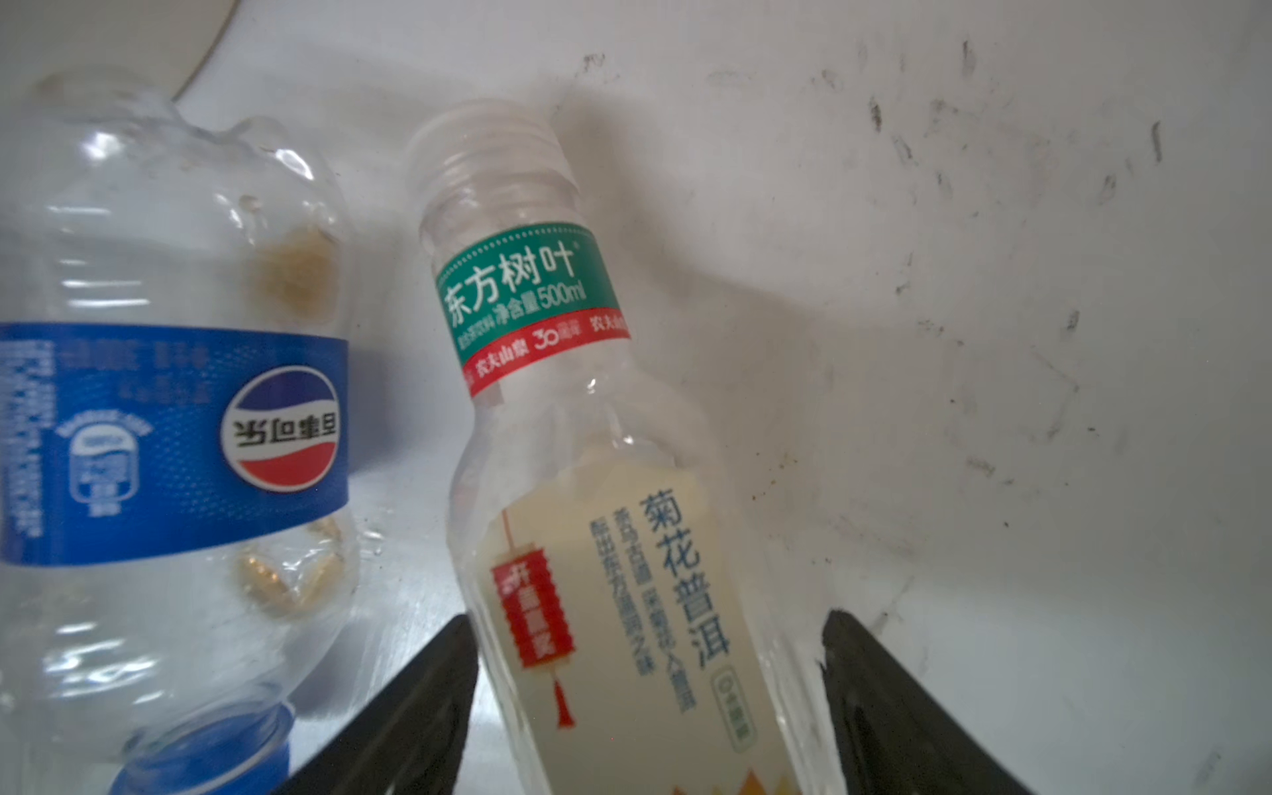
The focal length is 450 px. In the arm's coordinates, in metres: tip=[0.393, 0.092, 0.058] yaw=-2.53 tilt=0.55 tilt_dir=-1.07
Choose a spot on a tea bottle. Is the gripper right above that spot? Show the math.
Tea bottle: pixel (619, 550)
Where the gripper would land: (649, 643)
Offset right in the image ≈ -0.007 m
Offset up in the image ≈ 0.023 m
Image right, in the arm's axes = (cos(yaw), sin(yaw)) = (cos(-2.53), sin(-2.53)) = (-0.819, -0.574)
Image up, in the arm's axes = (-sin(yaw), cos(yaw)) = (0.574, -0.819)
Move = offset right · image right + offset up · image up = -0.007 · (-0.819, -0.574) + 0.023 · (0.574, -0.819) = (0.019, -0.015) m
New position = tip + move = (0.393, 0.092) + (0.019, -0.015) = (0.412, 0.077) m
Length of the move = √(0.019² + (-0.015)²) = 0.024 m
Lined up (within 0.02 m)? 0.024 ≥ 0.02, so no
